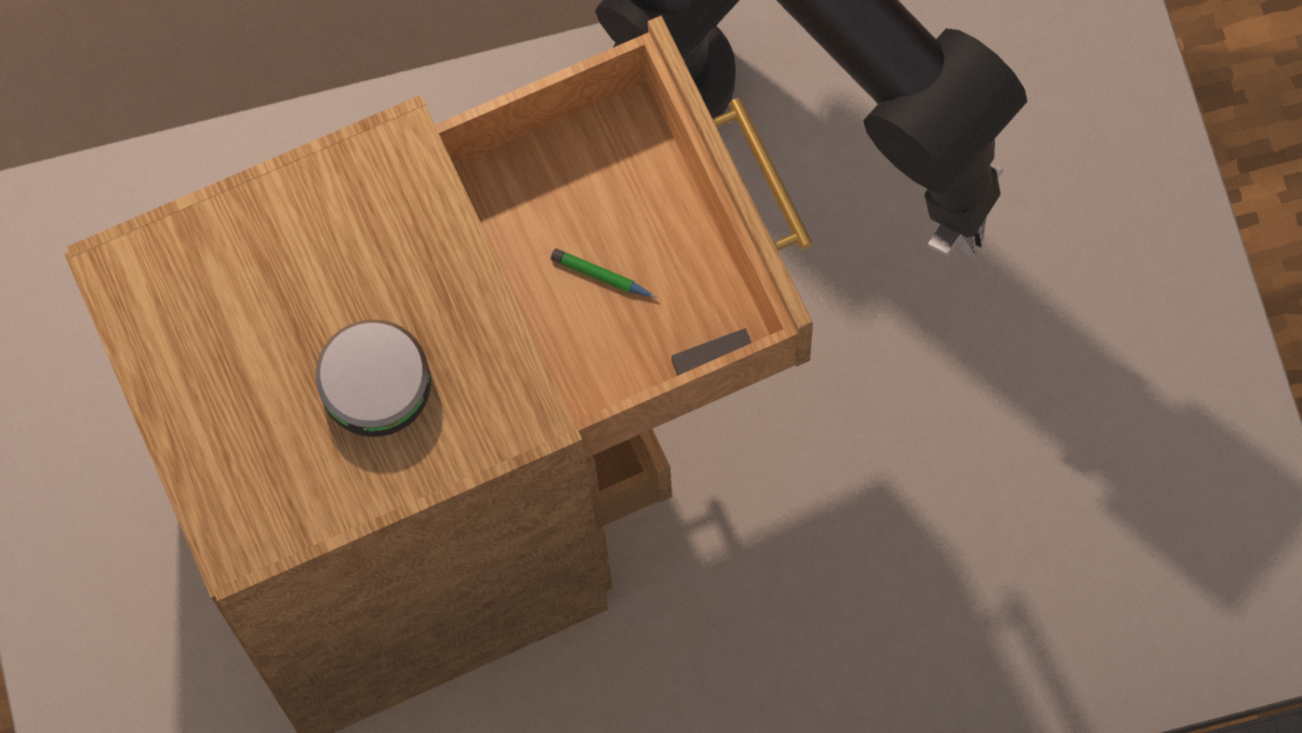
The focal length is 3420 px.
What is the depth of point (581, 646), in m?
3.13
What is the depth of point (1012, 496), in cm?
316.7
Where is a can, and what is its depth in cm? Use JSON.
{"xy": [373, 378], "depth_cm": 257.3}
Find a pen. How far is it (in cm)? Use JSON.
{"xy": [598, 273], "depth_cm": 273.6}
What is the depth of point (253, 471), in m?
2.59
